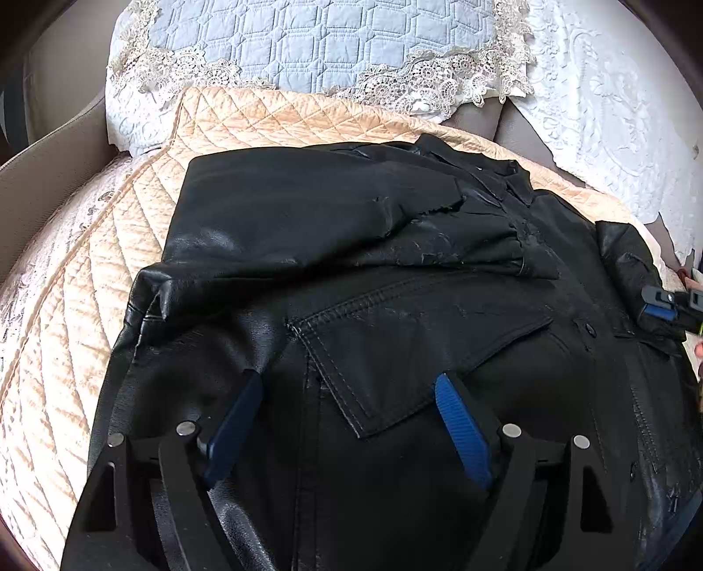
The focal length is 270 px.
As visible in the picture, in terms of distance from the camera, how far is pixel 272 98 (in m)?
0.258

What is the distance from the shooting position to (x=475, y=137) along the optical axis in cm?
32.1

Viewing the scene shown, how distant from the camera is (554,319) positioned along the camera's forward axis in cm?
14.7

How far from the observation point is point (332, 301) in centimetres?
12.8

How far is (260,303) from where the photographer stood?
0.397 ft

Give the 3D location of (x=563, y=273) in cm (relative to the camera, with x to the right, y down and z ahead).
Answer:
(20.3, -2.5, 19.4)

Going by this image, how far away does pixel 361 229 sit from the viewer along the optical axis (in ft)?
0.496

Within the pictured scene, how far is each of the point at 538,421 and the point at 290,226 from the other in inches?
6.57

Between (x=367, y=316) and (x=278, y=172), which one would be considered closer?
(x=367, y=316)

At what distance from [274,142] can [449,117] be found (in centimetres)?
24.4

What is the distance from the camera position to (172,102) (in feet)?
0.837

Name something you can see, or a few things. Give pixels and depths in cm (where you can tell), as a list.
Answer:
- pale blue quilted cushion [325,39]
- white embossed throw [615,131]
- jacket [395,286]: 14.3 cm
- paler cream patterned covering [39,263]
- peach quilted satin cover [273,118]: 27.6 cm
- grey-brown upholstered sofa [57,175]

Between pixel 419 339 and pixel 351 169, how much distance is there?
0.147m

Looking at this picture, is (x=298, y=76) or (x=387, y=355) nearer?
(x=387, y=355)

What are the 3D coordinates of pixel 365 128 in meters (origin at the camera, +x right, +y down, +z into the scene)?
(0.023, -0.227, 0.306)

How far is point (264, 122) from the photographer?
277mm

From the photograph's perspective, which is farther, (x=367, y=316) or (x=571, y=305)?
(x=571, y=305)

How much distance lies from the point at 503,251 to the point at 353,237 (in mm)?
114
